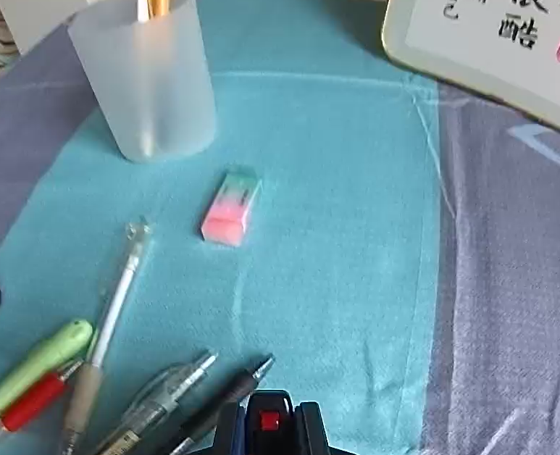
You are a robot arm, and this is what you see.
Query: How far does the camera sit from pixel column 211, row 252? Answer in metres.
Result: 0.223 m, roughly.
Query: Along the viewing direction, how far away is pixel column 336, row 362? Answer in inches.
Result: Roughly 7.1 in from the viewpoint.
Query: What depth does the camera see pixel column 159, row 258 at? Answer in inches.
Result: Close to 8.8 in.
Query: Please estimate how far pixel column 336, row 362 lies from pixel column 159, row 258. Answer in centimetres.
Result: The distance is about 10.4 cm.
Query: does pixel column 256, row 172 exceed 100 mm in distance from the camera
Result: Yes.
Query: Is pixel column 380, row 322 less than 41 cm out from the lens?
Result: Yes.
